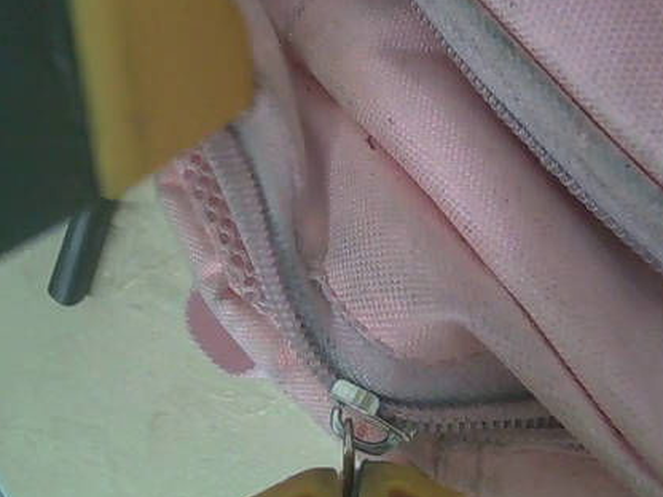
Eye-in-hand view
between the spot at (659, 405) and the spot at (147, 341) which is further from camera spot at (147, 341)
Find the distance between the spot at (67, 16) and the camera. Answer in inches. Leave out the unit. 2.6
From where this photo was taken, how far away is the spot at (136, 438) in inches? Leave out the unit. 8.3
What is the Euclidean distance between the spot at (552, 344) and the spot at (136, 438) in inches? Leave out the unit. 6.5
